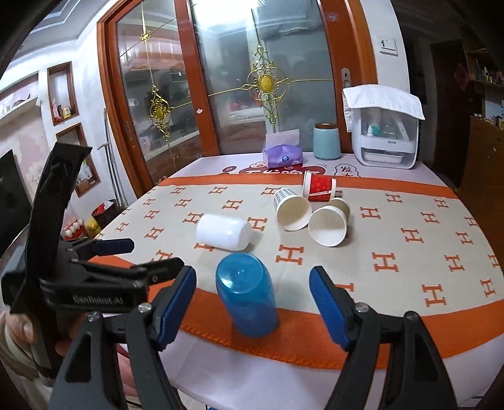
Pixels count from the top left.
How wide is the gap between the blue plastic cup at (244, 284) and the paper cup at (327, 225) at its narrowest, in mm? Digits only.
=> 158
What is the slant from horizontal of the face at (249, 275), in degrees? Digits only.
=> 6
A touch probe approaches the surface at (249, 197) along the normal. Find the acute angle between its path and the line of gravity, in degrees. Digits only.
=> 0
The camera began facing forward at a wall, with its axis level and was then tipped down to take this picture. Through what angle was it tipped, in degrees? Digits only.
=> 31
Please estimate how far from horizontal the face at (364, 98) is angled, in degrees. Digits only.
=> 50
